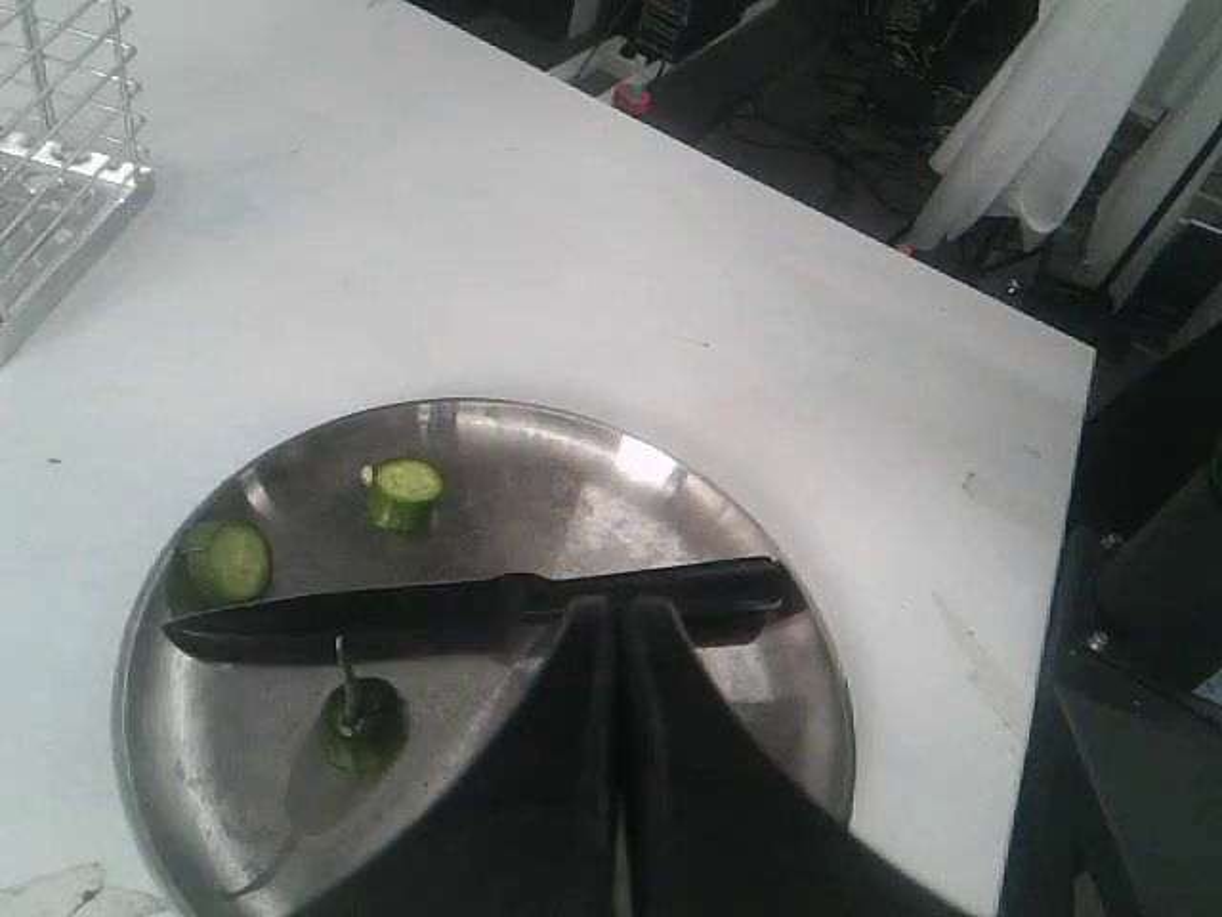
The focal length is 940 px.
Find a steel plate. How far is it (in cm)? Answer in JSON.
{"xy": [235, 801], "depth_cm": 29.4}
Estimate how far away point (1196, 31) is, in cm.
235.4
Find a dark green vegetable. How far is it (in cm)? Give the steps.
Position in the image: (363, 725)
Edges: (327, 701), (405, 719)
Apparent span = √((405 − 327)² + (719 − 701)²) = 80 px
Real span ≈ 2.7 cm
Depth = focal length × real span ÷ apparent span = 940 × 2.7 ÷ 80 = 31.7 cm
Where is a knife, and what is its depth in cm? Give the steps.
Position in the image: (728, 600)
Edges: (171, 640), (794, 597)
Apparent span = √((794 − 171)² + (640 − 597)²) = 624 px
Real span ≈ 24.2 cm
Depth = focal length × real span ÷ apparent span = 940 × 24.2 ÷ 624 = 36.5 cm
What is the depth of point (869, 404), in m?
0.54
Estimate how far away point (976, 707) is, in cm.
39.3
